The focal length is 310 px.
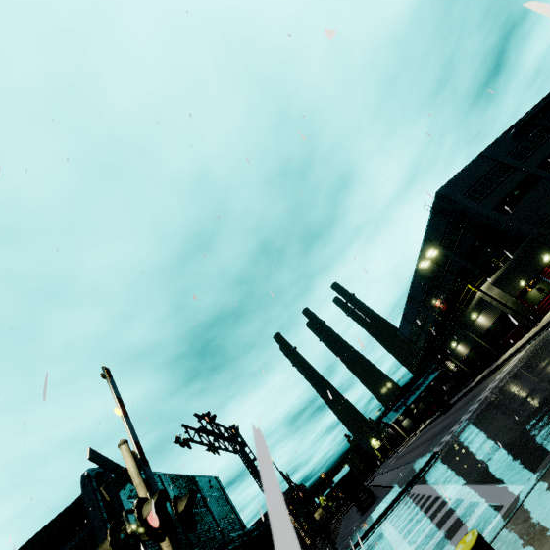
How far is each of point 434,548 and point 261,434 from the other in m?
10.4

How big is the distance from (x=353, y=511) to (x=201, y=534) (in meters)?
29.9

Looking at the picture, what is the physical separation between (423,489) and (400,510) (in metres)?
1.86

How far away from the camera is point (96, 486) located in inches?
962

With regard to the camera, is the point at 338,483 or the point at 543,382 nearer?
the point at 543,382

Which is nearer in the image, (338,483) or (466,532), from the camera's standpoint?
(466,532)

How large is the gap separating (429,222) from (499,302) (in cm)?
1589

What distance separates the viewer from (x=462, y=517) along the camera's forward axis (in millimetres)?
7672

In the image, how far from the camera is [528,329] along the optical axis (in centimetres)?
2600

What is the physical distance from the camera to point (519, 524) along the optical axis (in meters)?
4.57

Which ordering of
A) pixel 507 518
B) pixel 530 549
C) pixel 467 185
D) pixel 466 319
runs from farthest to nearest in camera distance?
1. pixel 467 185
2. pixel 466 319
3. pixel 507 518
4. pixel 530 549

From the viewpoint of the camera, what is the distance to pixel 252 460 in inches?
822

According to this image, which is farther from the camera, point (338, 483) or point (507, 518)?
point (338, 483)

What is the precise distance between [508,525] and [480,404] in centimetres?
1886

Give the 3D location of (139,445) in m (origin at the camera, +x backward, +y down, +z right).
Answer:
(-6.80, 3.72, -2.96)

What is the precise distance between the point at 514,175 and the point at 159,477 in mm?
49627

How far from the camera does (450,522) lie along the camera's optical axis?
809 cm

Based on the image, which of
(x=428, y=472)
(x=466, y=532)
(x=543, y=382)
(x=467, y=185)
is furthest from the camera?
(x=467, y=185)

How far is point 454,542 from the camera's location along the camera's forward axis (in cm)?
688

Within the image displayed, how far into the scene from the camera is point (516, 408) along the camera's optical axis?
1159 cm

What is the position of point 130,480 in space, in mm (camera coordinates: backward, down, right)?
(-5940, 3925, -2756)

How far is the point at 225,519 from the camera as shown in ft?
127

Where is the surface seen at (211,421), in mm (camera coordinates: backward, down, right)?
(-16135, 7538, -3312)
